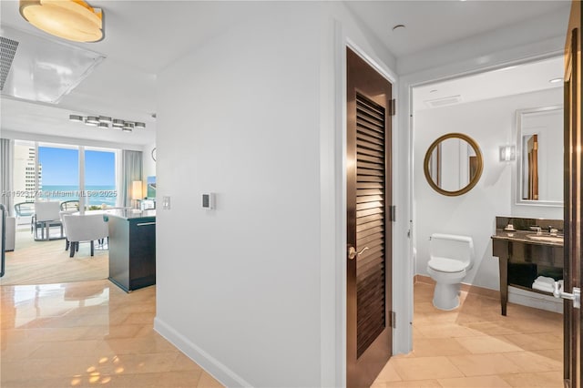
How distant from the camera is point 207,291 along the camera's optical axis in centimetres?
201

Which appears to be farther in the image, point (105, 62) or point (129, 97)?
point (129, 97)

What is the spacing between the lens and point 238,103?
69.0 inches

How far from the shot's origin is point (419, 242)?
378 centimetres

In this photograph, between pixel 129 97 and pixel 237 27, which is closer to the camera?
pixel 237 27

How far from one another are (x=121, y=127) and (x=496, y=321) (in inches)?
227

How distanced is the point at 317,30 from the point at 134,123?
4665 mm

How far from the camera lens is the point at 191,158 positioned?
212 cm

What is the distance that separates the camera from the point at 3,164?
20.1 ft

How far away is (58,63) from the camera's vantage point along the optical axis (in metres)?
2.34

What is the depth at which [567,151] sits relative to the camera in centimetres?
128

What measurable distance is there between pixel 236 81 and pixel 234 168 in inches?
20.7

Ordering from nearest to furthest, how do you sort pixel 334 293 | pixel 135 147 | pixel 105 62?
1. pixel 334 293
2. pixel 105 62
3. pixel 135 147

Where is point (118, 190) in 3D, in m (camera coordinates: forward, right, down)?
(8.23, -4.91, -0.09)

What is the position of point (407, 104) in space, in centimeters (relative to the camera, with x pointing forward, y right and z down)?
(216, 87, -67)

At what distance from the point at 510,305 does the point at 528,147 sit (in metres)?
1.69

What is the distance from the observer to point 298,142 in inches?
57.5

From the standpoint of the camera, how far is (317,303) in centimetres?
141

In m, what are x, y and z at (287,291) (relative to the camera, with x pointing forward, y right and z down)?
(1.53, -0.02, 0.51)

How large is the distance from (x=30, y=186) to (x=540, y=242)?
30.4 ft

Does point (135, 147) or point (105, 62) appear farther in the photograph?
point (135, 147)

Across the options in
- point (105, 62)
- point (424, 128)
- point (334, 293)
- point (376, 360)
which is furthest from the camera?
point (424, 128)

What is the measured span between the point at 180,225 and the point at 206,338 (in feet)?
2.74
